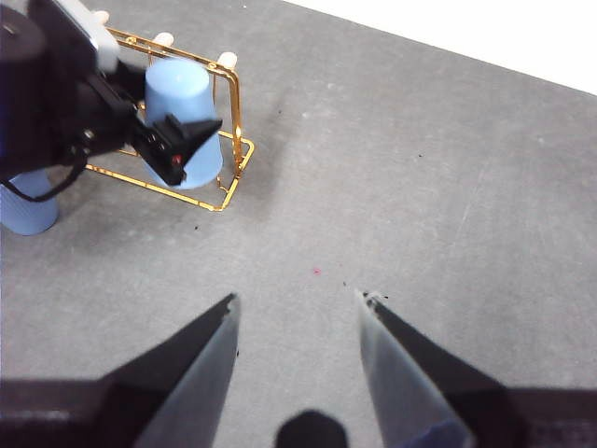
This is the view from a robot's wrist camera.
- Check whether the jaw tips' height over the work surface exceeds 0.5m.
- No
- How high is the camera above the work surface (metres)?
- Approx. 0.457m
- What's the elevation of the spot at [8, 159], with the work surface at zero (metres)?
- Approx. 0.208m
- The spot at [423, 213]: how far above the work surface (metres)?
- Approx. 0.000m
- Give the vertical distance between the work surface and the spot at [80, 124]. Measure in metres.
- Approx. 0.212m
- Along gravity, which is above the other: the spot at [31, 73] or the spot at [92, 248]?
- The spot at [31, 73]
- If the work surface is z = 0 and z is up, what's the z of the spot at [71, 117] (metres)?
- Approx. 0.219m
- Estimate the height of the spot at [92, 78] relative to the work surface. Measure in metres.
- Approx. 0.225m
